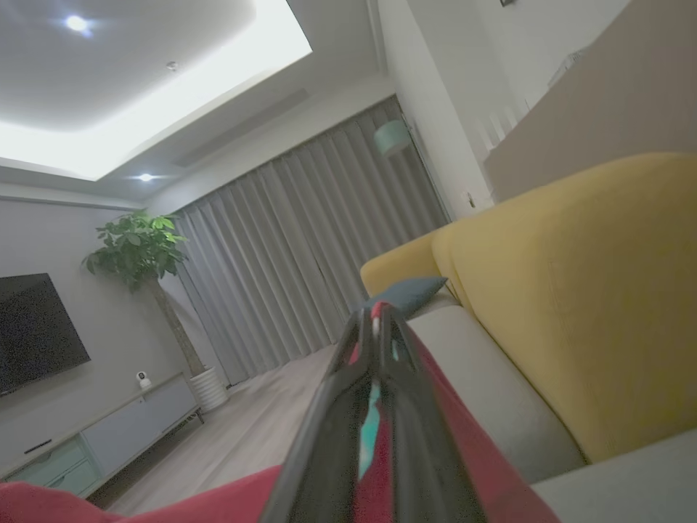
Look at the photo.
3D dist pixel x=252, y=65 to pixel x=102, y=216: 2.00 m
far object pixel x=134, y=493 vs pixel x=328, y=95: pixel x=328, y=95
farther target (pixel x=652, y=126, pixel x=175, y=131): pixel x=175, y=131
pixel x=102, y=216 range from camera: 3.56 m
depth reading for pixel x=184, y=184: 4.07 m
dist pixel x=652, y=126 to pixel x=175, y=131: 3.48 m
